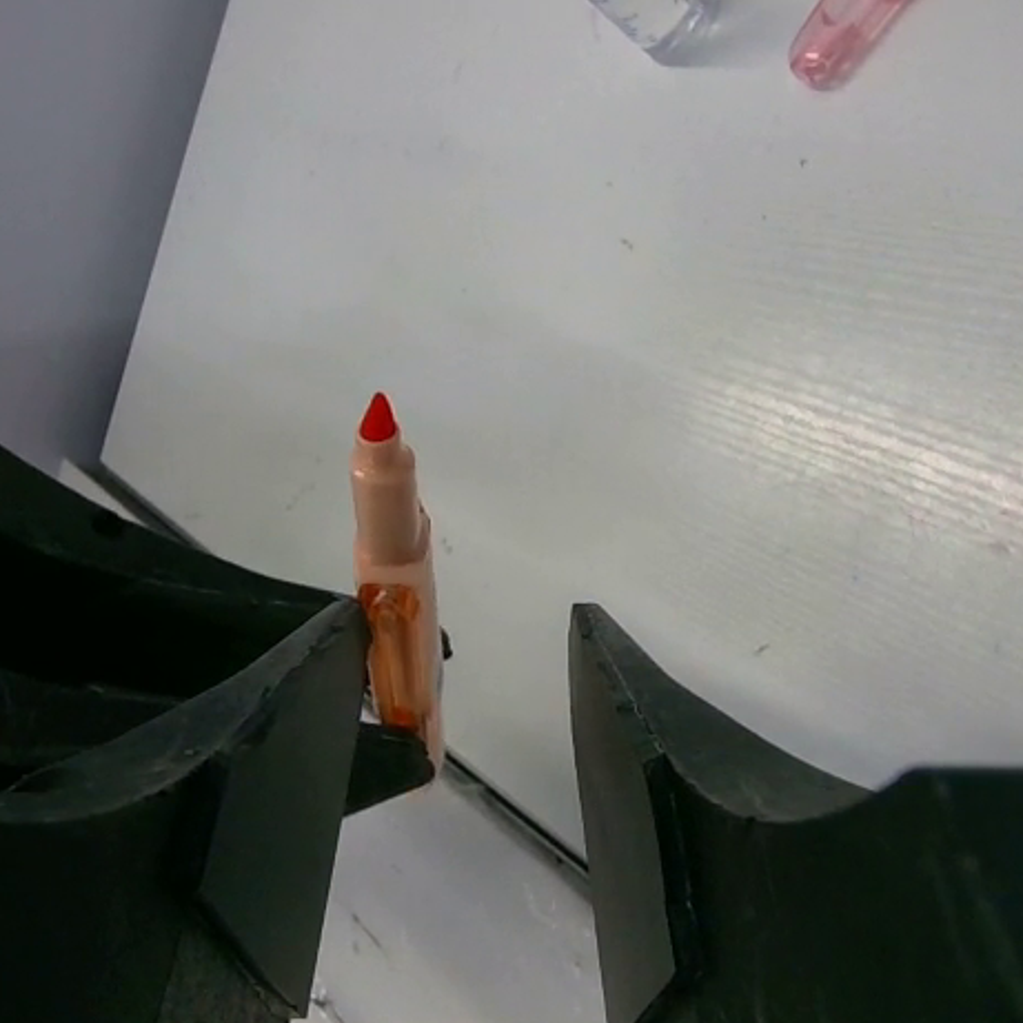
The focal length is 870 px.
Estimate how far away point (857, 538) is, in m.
0.291
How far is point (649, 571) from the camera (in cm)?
34.3
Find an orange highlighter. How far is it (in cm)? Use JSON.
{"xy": [396, 584], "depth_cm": 14.9}
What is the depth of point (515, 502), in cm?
39.3
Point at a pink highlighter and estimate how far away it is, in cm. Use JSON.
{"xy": [844, 36], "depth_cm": 30.7}
